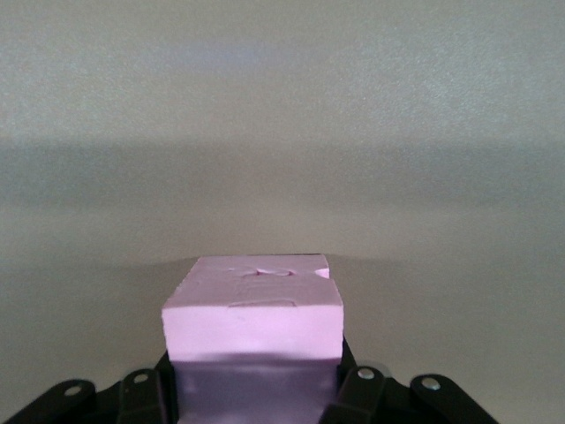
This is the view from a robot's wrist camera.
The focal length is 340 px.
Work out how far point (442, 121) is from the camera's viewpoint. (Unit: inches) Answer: 6.4in
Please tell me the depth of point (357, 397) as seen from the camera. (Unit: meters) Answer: 0.099m
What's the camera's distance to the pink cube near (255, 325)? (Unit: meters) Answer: 0.112m
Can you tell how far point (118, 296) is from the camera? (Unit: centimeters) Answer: 17.7cm
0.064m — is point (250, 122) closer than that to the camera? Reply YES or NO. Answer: NO
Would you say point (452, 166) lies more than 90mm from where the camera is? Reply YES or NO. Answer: YES
